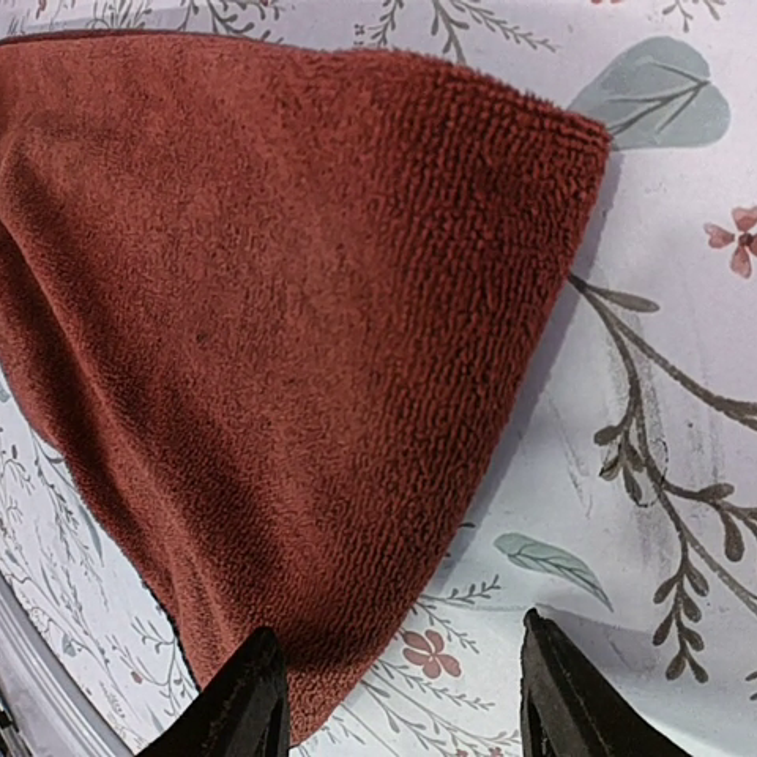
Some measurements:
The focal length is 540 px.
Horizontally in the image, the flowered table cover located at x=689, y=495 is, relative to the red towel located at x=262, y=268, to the right.
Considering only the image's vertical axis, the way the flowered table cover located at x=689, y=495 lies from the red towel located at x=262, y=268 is down.
